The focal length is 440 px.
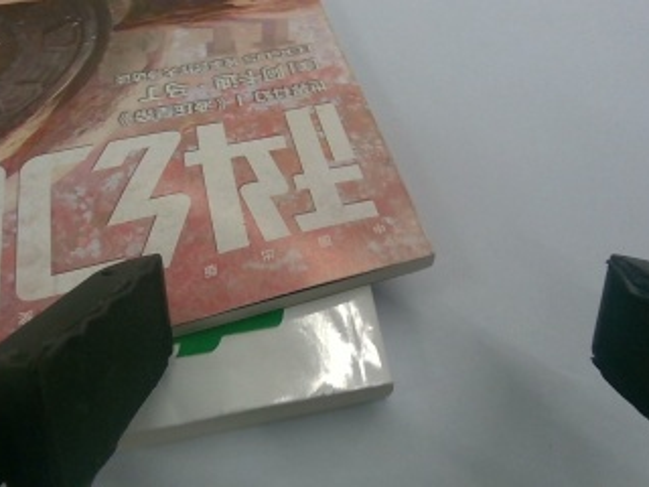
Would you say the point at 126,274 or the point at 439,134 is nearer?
the point at 126,274

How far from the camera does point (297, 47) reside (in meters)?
0.142

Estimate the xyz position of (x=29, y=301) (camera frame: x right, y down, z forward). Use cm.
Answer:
(-6.1, 1.2, 9.4)

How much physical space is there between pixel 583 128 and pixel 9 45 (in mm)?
192

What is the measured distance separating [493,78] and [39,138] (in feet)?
0.497

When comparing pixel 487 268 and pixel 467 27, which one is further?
pixel 467 27

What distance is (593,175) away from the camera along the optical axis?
0.143m

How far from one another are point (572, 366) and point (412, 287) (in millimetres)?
46

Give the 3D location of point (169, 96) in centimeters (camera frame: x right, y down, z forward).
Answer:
(-4.6, -4.4, 13.4)

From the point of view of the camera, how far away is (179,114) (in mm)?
130

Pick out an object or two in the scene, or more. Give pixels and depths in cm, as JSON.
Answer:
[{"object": "white magazine", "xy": [309, 356], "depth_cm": 9.7}]

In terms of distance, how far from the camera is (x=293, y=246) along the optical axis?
107mm

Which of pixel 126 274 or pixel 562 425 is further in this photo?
pixel 562 425

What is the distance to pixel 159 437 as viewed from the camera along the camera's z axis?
96 mm

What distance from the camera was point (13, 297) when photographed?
0.326 feet

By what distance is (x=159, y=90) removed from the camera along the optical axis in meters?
0.134

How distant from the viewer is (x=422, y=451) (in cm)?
10.2

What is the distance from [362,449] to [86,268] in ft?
0.240
